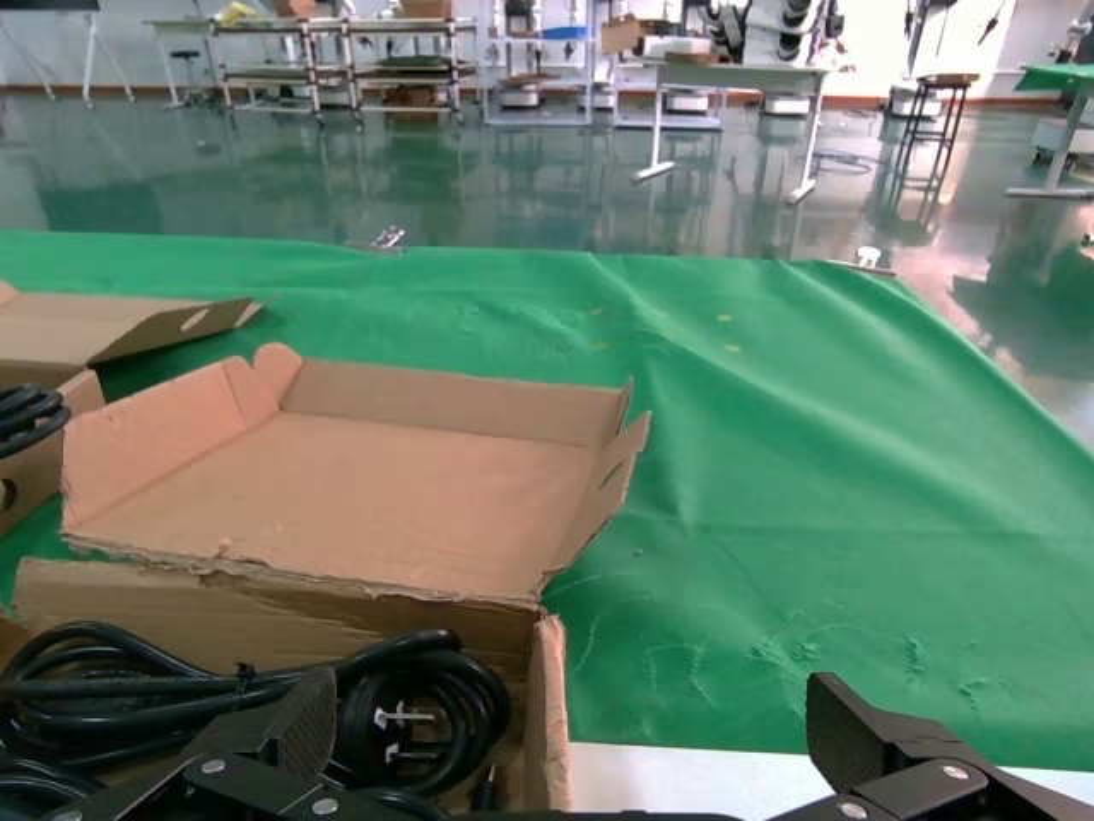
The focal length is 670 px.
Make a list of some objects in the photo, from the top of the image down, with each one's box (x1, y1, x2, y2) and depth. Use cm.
1. metal shelf rack: [479, 0, 597, 127]; 460.7 cm
2. white table: [0, 9, 135, 108]; 506.2 cm
3. open cardboard box: [600, 14, 641, 55]; 309.6 cm
4. metal shelf rack: [612, 56, 728, 132]; 456.2 cm
5. white table: [632, 62, 827, 204]; 273.6 cm
6. black stool: [896, 74, 979, 185]; 353.0 cm
7. green cloth: [0, 233, 1094, 768]; 39.2 cm
8. open cardboard box: [0, 282, 260, 535]; 50.1 cm
9. open cardboard box: [17, 346, 650, 809]; 33.3 cm
10. black power cable: [0, 383, 72, 458]; 31.6 cm
11. black power cable: [0, 623, 511, 795]; 22.7 cm
12. white table: [569, 742, 1094, 821]; 24.3 cm

